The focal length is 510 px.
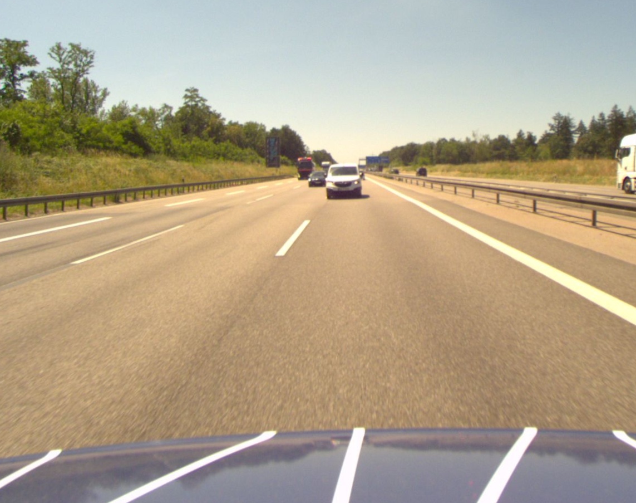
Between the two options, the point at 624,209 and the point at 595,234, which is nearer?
the point at 624,209

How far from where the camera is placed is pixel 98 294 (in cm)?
765

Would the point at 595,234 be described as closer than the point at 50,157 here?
Yes

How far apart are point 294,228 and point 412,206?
627 cm

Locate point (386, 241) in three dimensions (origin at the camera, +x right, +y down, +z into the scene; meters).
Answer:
(1.47, -0.24, 10.67)

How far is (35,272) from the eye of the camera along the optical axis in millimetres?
9769

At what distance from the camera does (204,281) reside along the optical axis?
8127 millimetres

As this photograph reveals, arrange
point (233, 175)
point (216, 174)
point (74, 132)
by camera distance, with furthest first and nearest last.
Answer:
point (233, 175) > point (216, 174) > point (74, 132)

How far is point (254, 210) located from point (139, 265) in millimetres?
11103

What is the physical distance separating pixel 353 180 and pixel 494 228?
13.7m

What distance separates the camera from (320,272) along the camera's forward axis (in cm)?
833

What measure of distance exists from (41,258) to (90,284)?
363 centimetres

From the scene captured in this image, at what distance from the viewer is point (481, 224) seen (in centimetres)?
1277

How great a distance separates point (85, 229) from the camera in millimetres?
16671

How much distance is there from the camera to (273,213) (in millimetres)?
19174

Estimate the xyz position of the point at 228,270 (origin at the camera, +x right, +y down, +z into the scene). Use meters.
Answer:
(-1.46, 0.28, 8.82)

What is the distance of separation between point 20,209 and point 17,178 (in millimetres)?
3603

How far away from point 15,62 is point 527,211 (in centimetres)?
7745

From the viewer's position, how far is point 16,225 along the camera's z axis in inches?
731

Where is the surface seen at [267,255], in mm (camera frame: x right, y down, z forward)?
(-942, 26, 10117)

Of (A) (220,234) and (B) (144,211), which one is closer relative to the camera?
(A) (220,234)

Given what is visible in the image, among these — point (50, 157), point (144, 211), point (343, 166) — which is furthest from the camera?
point (50, 157)

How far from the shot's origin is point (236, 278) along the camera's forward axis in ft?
26.8
